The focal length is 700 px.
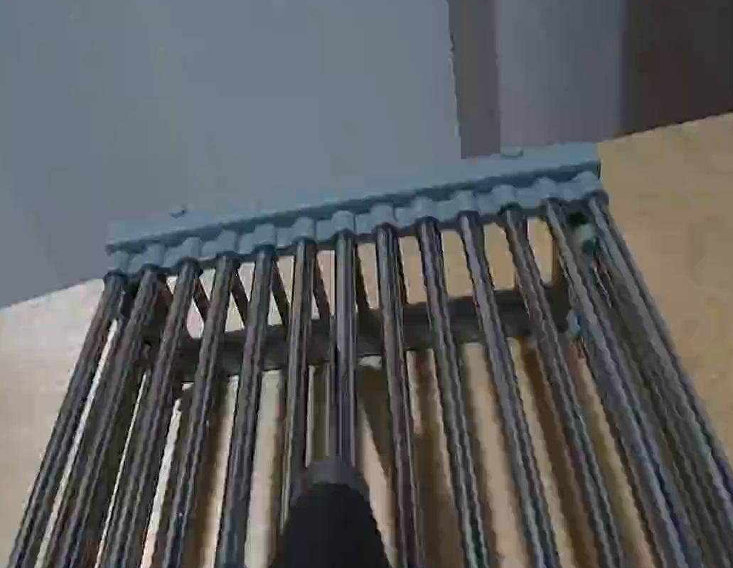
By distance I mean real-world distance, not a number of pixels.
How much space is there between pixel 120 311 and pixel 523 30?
5.068 feet

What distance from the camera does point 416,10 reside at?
135.0 cm

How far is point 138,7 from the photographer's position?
1.409 metres

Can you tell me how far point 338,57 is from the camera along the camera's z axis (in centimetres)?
136.6

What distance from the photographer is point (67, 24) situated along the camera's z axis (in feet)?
4.567

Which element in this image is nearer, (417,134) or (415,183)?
(415,183)

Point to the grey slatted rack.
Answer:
[515, 351]

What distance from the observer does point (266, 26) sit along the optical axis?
130.5 centimetres

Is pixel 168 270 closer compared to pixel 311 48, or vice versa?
pixel 168 270

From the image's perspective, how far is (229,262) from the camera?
0.862ft

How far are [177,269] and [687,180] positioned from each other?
0.314 metres

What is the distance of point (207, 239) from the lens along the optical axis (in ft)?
0.896

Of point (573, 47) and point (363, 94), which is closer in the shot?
point (363, 94)

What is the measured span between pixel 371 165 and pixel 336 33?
28.1cm

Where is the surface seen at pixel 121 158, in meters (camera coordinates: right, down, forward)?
(-0.547, -0.292, 1.576)

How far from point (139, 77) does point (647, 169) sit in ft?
4.211

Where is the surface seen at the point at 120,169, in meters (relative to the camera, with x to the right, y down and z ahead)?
(-0.556, -0.271, 1.589)

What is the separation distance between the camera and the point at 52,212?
160.5 centimetres
